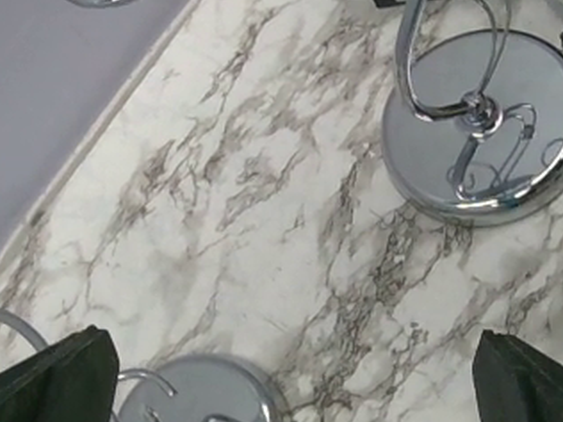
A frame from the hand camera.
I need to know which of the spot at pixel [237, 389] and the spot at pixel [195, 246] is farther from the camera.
the spot at pixel [195, 246]

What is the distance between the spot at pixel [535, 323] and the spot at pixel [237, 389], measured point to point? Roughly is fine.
~21 centimetres

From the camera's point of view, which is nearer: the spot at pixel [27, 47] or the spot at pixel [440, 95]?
the spot at pixel [440, 95]

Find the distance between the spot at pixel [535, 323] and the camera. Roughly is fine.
~44 centimetres

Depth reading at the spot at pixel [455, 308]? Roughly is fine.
~47 centimetres

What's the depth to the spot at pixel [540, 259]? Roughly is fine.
~46 centimetres

